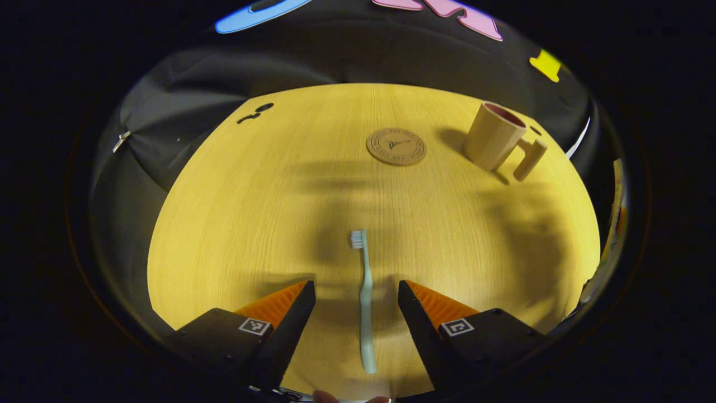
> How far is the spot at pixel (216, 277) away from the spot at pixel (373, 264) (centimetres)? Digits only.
19.6
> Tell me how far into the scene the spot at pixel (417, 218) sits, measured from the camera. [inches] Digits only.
7.6
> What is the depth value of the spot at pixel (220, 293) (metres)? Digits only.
0.145
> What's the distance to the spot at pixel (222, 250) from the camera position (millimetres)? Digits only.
175
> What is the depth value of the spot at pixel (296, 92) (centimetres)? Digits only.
42.0
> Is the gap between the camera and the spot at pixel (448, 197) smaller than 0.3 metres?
yes
